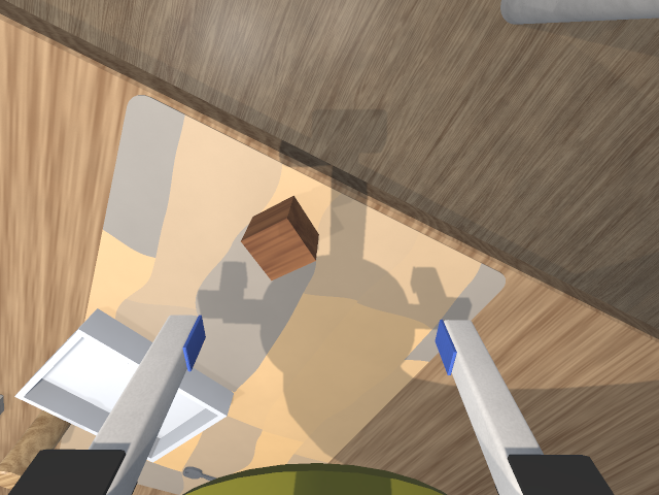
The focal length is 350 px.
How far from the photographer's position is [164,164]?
221 mm

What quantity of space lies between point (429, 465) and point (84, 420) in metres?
0.363

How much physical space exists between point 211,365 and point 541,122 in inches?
41.32

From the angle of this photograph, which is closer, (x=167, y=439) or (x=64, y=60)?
(x=64, y=60)

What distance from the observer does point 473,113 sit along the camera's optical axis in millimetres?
962

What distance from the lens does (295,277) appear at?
264mm

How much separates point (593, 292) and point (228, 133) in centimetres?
147.9

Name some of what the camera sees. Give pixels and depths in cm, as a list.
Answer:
- tray (105,376): 32.7 cm
- block (281,238): 20.8 cm
- cylinder (30,444): 30.7 cm
- key (196,473): 41.6 cm

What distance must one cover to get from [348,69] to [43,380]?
0.888 m

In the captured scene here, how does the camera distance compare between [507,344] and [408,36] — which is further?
[408,36]

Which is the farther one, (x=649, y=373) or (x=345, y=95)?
(x=345, y=95)

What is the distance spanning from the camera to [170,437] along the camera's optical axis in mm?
361

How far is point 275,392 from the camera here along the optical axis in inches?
13.23

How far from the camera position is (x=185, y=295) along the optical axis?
0.908ft

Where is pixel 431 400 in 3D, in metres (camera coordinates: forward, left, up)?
(0.337, -0.098, -0.147)

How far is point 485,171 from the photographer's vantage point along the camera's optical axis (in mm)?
1045

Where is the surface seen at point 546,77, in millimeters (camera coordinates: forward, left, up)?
(910, -562, 439)

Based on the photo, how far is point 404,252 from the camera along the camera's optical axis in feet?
0.818
